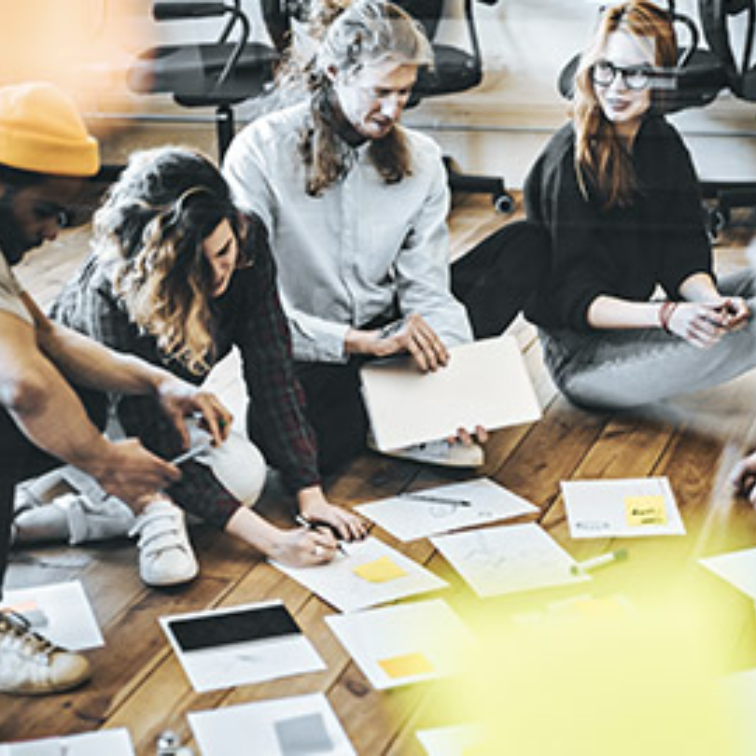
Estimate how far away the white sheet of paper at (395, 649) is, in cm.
245.2
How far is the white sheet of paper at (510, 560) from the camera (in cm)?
267.4
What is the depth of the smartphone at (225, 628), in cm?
245.9
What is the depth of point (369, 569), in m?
2.60
